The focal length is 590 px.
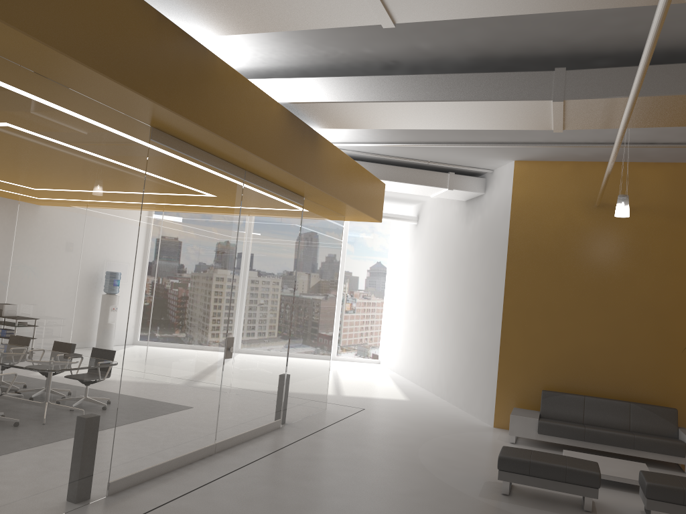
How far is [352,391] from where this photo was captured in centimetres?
1218

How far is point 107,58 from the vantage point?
4.13 m

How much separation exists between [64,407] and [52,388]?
0.21m

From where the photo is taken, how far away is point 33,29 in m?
3.56

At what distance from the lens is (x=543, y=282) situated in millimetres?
9785

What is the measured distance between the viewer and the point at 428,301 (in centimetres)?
1388

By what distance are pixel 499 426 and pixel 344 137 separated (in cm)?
541

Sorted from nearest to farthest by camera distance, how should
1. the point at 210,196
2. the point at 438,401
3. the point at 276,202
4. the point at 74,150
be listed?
the point at 74,150 < the point at 210,196 < the point at 276,202 < the point at 438,401

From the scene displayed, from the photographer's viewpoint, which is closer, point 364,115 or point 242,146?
point 242,146

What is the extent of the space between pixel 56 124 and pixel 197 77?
127cm

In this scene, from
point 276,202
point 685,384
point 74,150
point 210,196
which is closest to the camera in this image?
point 74,150

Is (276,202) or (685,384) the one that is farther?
(685,384)

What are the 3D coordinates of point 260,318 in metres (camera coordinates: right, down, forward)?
(-1.06, 0.79, 7.59)

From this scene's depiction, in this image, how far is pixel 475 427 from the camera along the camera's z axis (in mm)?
9705

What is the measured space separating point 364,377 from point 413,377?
1.19 metres

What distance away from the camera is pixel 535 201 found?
9.94 meters

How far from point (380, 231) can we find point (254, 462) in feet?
39.3

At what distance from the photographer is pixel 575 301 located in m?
9.59

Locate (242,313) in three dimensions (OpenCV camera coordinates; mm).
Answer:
(-1206, 682, 7156)

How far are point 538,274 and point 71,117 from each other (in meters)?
7.62

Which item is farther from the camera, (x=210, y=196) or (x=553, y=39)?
(x=210, y=196)

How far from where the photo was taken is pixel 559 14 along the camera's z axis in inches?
200

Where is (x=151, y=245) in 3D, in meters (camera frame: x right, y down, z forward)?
(-1.77, -0.11, 5.49)
